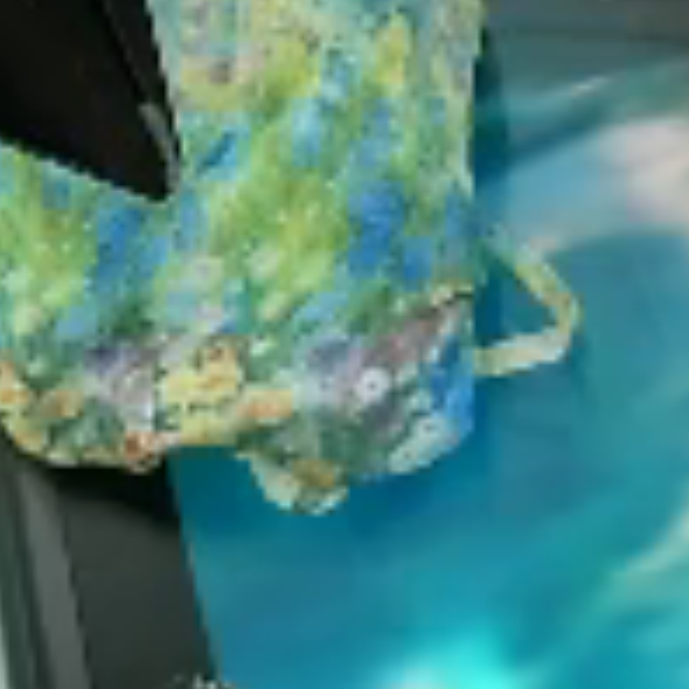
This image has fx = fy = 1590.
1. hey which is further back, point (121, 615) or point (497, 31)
point (497, 31)
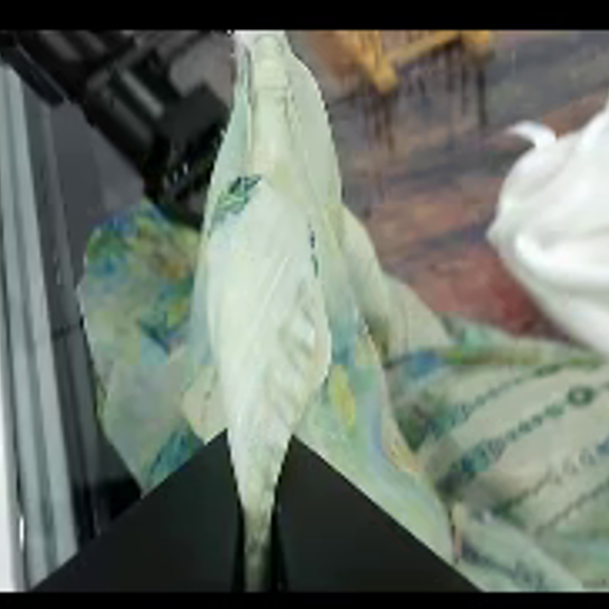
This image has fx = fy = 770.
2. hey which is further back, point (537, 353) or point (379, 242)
point (379, 242)
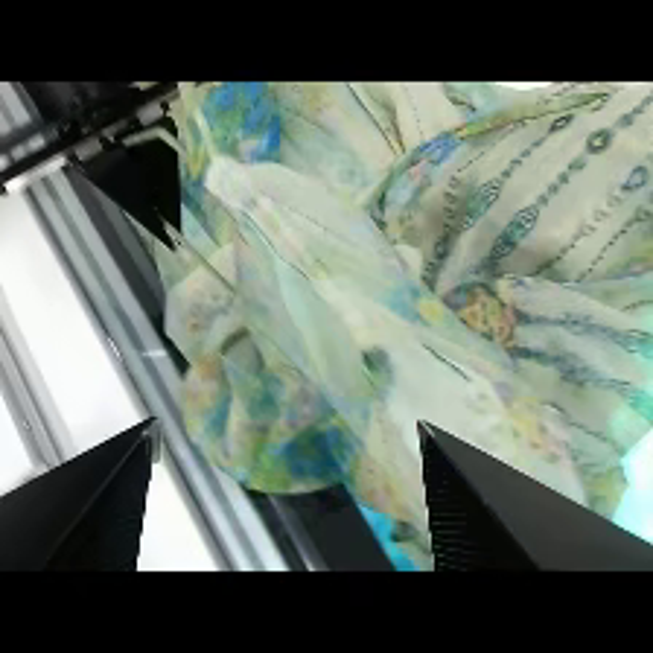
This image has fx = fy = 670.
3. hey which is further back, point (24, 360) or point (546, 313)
point (24, 360)
